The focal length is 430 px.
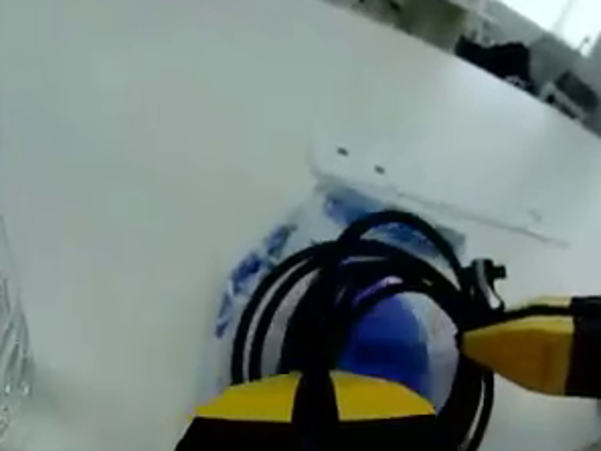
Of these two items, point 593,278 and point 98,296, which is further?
point 593,278

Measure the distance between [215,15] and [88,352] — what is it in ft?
1.484

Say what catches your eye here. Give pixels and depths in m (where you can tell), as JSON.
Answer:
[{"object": "black cable", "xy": [363, 312]}, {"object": "table", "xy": [136, 100], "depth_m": 0.290}]

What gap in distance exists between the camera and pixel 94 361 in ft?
0.502

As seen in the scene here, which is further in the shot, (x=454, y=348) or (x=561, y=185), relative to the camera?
(x=561, y=185)

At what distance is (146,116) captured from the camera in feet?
0.920

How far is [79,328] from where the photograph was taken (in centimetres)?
16.0

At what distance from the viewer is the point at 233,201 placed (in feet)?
0.830

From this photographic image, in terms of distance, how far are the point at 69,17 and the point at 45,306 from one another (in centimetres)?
33.1

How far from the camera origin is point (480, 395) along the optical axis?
17.2 centimetres

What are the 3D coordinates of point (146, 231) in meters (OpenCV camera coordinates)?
(-0.078, 0.004, 0.211)

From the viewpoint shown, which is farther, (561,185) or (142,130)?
(561,185)

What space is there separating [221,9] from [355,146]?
0.989 ft

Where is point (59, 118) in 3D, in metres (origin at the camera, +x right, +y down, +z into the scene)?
(-0.158, -0.068, 0.244)

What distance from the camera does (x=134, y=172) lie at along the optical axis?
0.237m

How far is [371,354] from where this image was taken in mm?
192

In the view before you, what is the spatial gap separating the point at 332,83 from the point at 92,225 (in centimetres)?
32.1

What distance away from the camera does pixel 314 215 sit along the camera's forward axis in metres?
0.254
